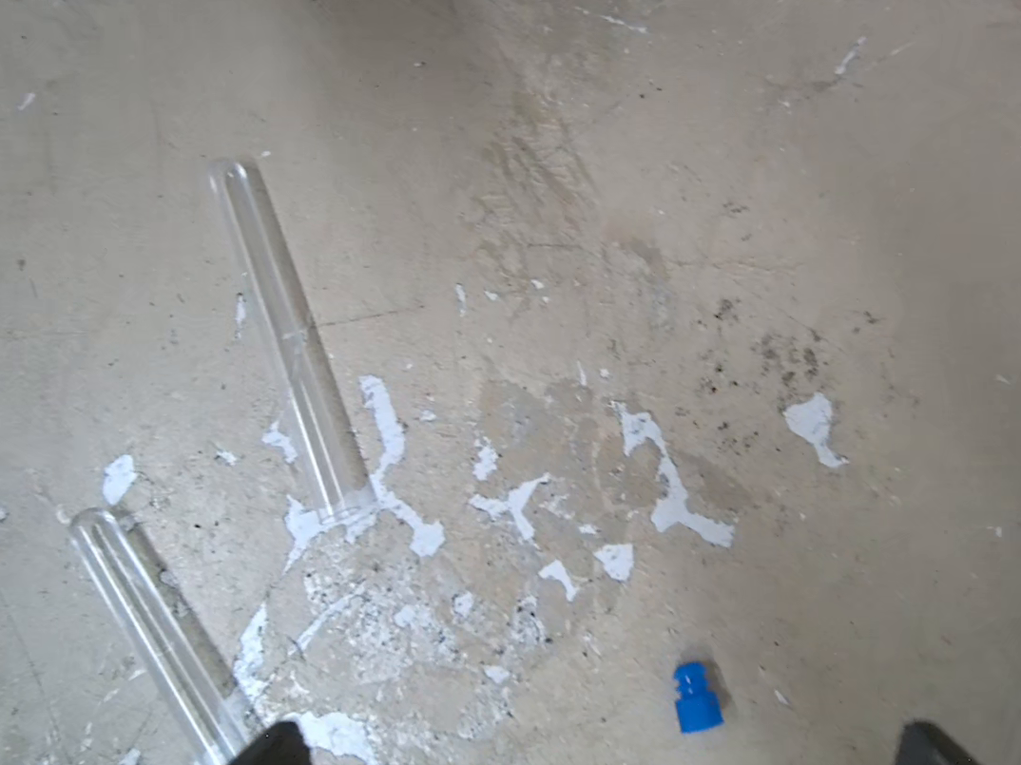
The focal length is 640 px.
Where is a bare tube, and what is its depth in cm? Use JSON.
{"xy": [336, 482], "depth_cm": 24.8}
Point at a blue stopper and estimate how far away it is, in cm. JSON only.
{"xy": [697, 708], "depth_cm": 22.6}
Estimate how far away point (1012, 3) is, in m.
0.326
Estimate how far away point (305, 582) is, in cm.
23.9
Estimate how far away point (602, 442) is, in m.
0.259
